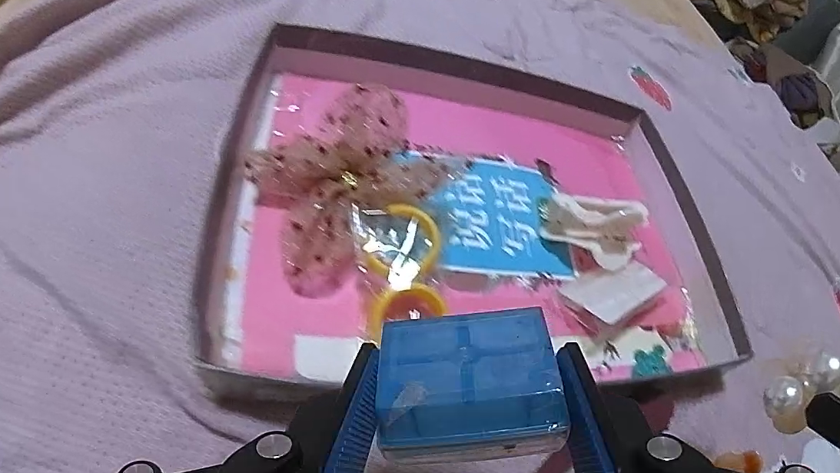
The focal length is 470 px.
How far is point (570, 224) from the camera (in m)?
0.279
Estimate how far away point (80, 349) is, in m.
0.152
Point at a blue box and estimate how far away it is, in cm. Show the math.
Position in the image: (465, 386)
Edges: (376, 396), (560, 378)
Apparent span = sqrt((560 - 376)^2 + (396 - 378)^2) = 185 px
True span ≈ 4.0 cm
Depth = focal length * true span / apparent span = 470 * 4.0 / 185 = 10.2 cm
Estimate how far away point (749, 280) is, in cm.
36.0
